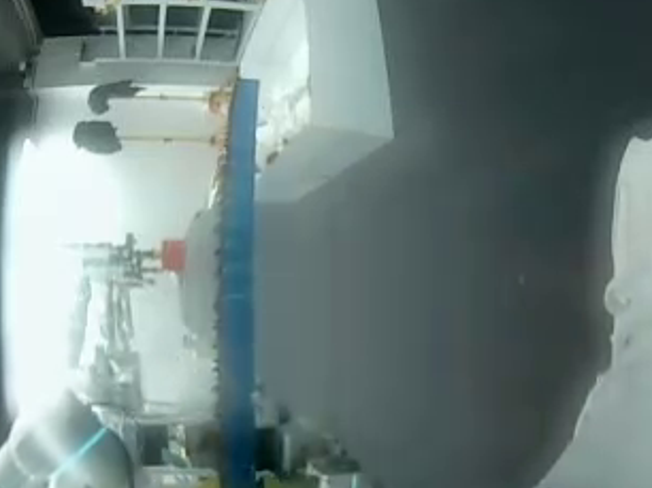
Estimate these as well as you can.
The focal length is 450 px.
**Is point (x=295, y=405) nearer the camera than point (x=476, y=79), or is it the reverse? Use a full sentence.**
Checking point (x=295, y=405) against point (x=476, y=79), the one with less depth is point (x=476, y=79).

**Camera distance of point (x=388, y=295) (inches)? Use a full sentence.**
The range from the camera to point (x=388, y=295) is 19.6 inches.

**Is point (x=557, y=224) more than 16 inches from where the picture was taken? Yes or no?**
no

**Compute the depth of point (x=3, y=47) in camera coordinates. (Unit: inches) Use a full sentence.**
Relative to the camera, point (x=3, y=47) sits at a depth of 146.5 inches.

**Which object, point (x=22, y=169) or point (x=214, y=86), has more distance to the camera? Use a full sentence.**
Of point (x=22, y=169) and point (x=214, y=86), the camera is farther from point (x=214, y=86).

**Report the point-to-point distance between point (x=3, y=47) and point (x=388, y=295). (Unit: inches) Use a full sentence.**
The distance of point (x=3, y=47) from point (x=388, y=295) is about 209.2 inches.

